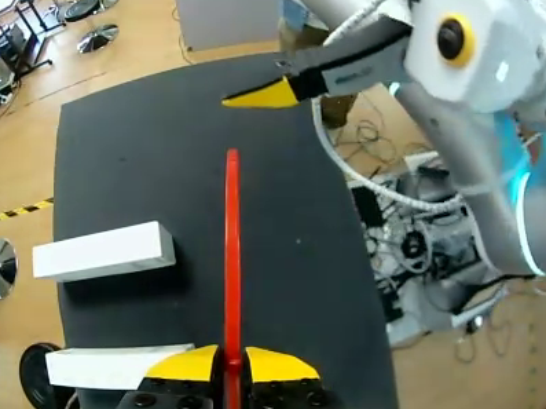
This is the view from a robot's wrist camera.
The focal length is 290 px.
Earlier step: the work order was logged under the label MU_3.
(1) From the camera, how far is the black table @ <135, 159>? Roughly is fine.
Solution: 62 cm
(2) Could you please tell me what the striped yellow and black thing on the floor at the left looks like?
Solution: A strip of hazard tape
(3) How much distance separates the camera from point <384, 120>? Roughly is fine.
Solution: 171 cm
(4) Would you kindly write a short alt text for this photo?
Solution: A gripper with yellow fingertips holds a thin red object over a black table, with white blocks and a robot arm nearby.
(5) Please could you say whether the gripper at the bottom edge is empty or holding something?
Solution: Holding something
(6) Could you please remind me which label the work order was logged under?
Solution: MU_3
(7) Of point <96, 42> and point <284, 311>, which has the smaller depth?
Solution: point <284, 311>
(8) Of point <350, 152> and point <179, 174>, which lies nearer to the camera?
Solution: point <179, 174>
